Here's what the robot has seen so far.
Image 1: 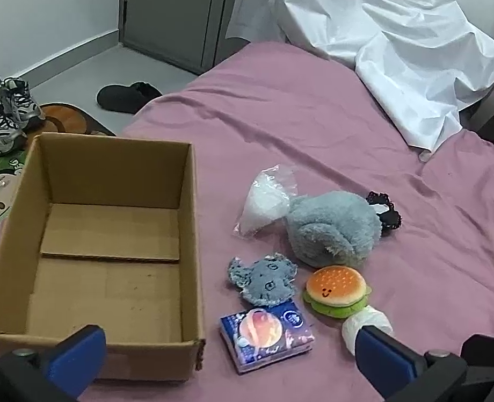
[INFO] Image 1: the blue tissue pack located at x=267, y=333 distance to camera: 12.8 inches
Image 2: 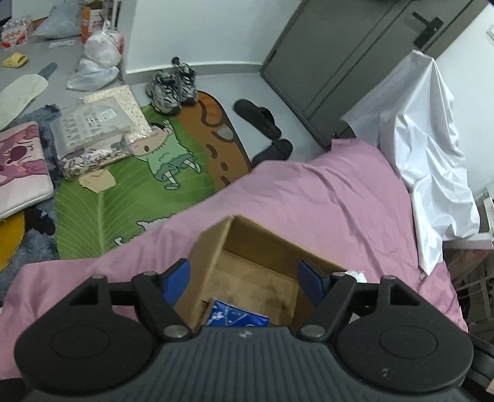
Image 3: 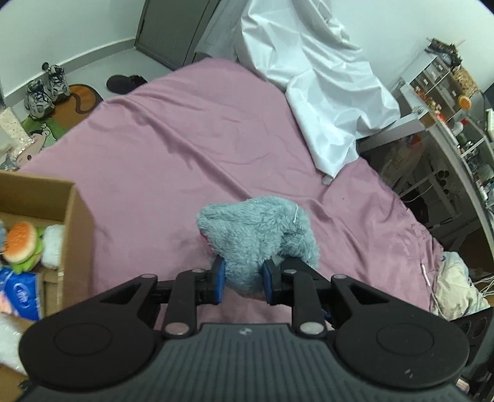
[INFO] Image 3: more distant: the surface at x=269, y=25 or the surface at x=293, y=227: the surface at x=269, y=25
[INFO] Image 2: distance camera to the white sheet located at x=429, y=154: 24.4 inches
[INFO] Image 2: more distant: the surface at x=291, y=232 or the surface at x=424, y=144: the surface at x=424, y=144
